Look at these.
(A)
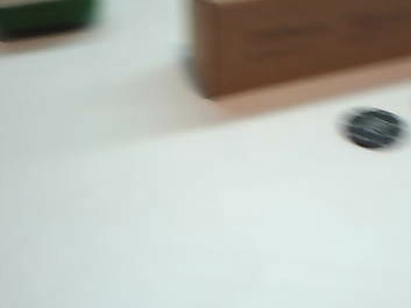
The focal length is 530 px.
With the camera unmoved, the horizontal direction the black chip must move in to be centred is left.
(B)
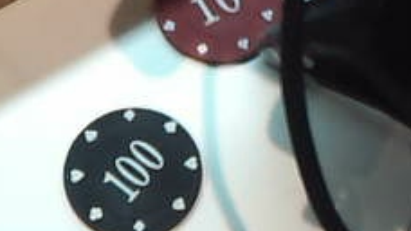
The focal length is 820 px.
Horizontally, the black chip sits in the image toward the left.
